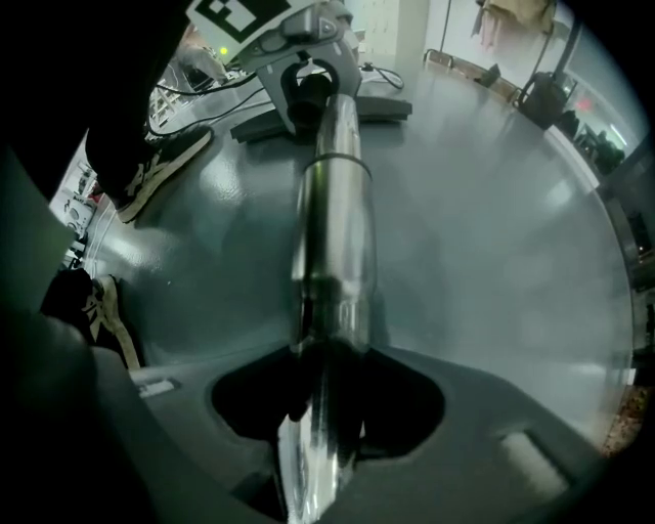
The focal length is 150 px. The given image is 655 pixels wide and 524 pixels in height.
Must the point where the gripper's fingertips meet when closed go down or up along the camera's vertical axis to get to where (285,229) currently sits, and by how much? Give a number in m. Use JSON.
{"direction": "up", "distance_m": 0.084}

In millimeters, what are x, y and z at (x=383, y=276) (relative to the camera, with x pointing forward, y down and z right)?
(117, 11, 42)

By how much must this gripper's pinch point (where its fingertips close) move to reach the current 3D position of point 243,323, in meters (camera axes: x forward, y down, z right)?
(0.012, 0.000, -0.068)

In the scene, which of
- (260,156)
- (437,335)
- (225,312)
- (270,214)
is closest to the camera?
(437,335)

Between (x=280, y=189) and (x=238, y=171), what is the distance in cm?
9.3

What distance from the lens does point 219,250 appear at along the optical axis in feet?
0.476

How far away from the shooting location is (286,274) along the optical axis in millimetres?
127

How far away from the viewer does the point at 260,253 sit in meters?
0.137

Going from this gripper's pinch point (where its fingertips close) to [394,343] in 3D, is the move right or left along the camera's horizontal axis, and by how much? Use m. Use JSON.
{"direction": "right", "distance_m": 0.054}

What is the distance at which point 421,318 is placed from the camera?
0.103m

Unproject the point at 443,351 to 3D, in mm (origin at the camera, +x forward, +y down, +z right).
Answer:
(93, 68, 87)

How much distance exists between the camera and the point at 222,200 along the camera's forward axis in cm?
16.8

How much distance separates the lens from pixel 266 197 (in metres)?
0.158

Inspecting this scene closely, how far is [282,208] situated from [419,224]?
5.23 inches

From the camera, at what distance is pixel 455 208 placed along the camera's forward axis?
0.129 metres

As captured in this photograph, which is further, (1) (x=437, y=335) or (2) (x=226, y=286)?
(2) (x=226, y=286)

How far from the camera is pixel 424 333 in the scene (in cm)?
10.0

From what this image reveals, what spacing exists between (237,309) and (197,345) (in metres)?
0.066

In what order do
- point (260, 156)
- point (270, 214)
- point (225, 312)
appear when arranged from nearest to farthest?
1. point (225, 312)
2. point (270, 214)
3. point (260, 156)

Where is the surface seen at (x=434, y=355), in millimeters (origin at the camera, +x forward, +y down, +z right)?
(93, 71, 79)

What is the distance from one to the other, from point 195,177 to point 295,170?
0.667 ft

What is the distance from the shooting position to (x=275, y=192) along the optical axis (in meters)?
0.158

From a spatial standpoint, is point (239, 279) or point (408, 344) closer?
point (408, 344)

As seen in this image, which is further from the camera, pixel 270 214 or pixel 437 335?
pixel 270 214

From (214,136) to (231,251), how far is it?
0.346 metres

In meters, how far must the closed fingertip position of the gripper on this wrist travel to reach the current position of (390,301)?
0.058

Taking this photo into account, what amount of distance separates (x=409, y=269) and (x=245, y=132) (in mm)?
281
